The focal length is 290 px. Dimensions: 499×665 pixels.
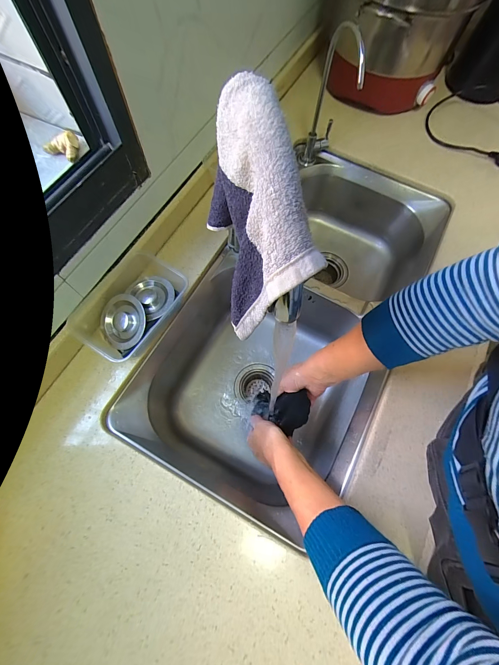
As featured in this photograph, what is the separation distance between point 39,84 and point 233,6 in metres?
0.411

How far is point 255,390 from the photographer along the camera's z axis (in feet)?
2.344

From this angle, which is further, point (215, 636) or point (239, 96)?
point (215, 636)

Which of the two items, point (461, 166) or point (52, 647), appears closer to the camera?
point (52, 647)

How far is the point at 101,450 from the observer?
1.357ft

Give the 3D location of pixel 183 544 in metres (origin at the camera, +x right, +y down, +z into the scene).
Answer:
(-0.087, 0.282, 0.378)

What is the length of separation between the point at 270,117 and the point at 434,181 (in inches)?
24.42

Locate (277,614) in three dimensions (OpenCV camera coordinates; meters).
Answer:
(0.035, 0.354, 0.357)

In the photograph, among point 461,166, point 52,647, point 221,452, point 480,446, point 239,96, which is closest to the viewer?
point 239,96

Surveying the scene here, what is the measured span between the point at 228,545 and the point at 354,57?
0.921 meters

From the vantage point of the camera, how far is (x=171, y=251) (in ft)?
1.740

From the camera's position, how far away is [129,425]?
0.445 m

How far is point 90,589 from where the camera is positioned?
358 millimetres

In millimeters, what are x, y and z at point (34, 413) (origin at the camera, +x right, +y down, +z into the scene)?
(-323, 122, 428)

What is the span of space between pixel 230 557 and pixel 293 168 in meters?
0.449

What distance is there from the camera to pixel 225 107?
221 millimetres

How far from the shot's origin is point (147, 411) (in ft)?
1.555

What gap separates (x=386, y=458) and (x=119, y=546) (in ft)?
1.273

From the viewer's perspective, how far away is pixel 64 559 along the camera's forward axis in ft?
1.208

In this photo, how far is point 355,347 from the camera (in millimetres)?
385

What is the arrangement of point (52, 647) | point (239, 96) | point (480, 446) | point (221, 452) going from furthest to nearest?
point (221, 452), point (52, 647), point (480, 446), point (239, 96)

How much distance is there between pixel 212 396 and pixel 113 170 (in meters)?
0.459

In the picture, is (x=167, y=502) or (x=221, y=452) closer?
(x=167, y=502)
